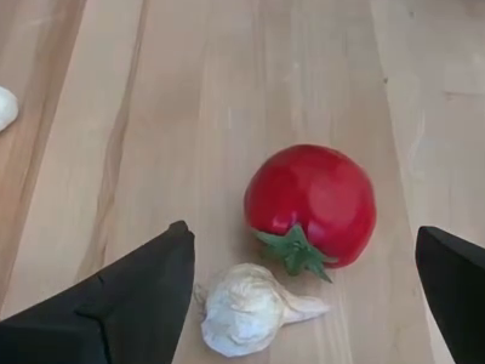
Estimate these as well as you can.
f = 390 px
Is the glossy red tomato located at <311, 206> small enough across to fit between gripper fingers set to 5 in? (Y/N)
Y
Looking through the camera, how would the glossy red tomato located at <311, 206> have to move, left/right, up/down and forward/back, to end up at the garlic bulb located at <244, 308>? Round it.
left by 1 in, down by 2 in, back by 0 in
